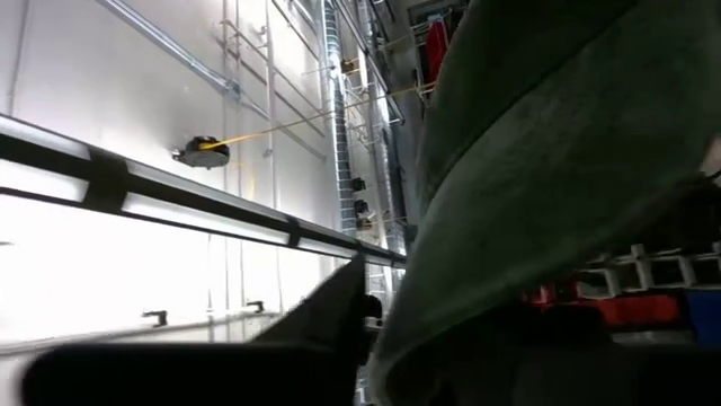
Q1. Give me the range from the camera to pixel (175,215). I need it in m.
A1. I'd say 1.40 metres.

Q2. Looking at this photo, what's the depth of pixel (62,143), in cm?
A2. 100 centimetres or so.

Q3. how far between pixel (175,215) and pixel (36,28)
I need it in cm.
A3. My estimate is 133 centimetres.

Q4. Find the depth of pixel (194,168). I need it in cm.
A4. That's 254 centimetres.

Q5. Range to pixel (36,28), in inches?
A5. The depth is 70 inches.

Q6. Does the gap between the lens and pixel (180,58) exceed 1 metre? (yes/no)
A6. Yes

